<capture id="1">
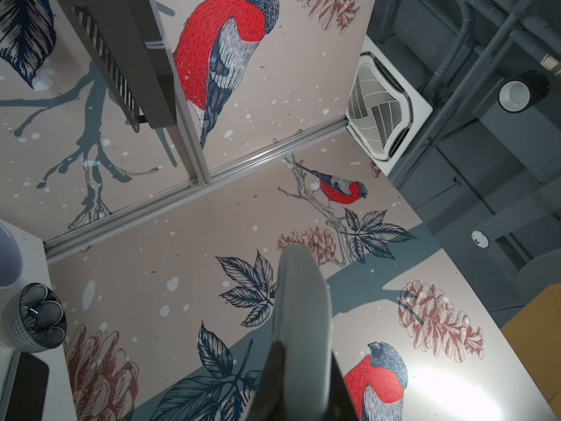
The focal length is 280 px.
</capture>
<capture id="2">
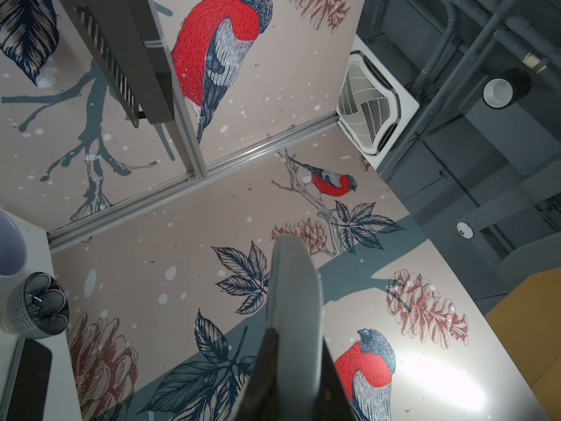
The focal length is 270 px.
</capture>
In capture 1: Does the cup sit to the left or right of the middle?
left

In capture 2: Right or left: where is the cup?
left

